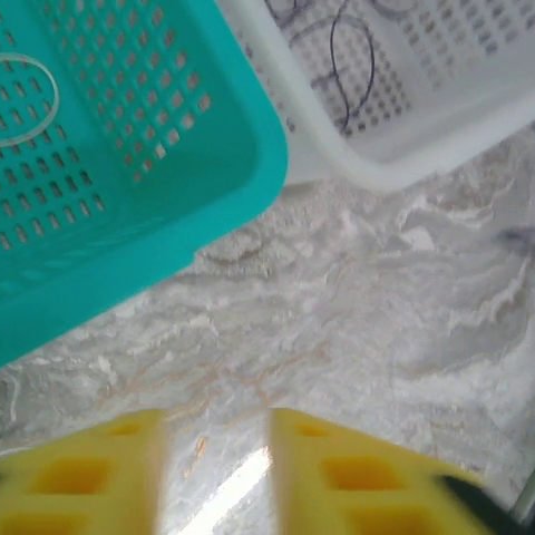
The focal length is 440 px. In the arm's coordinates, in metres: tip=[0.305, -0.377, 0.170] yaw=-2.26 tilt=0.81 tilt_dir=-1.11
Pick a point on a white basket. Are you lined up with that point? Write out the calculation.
White basket: at (468, 69)
Where the gripper would land, going straight down: (102, 409)
Gap right in the image ≈ 0.258 m
Gap up in the image ≈ 0.251 m
Image right, in the arm's axes = (cos(yaw), sin(yaw)) = (cos(-2.26), sin(-2.26)) = (-0.636, -0.772)
Image up, in the arm's axes = (-sin(yaw), cos(yaw)) = (0.772, -0.636)
Move = gap right * image right + gap up * image up = 0.258 * (-0.636, -0.772) + 0.251 * (0.772, -0.636) = (0.030, -0.359) m
New position = tip + move = (0.305, -0.377) + (0.030, -0.359) = (0.335, -0.736) m
Length of the move = sqrt(0.030^2 + (-0.359)^2) = 0.360 m
Lined up (within 0.02 m)? 0.360 >= 0.02, so no
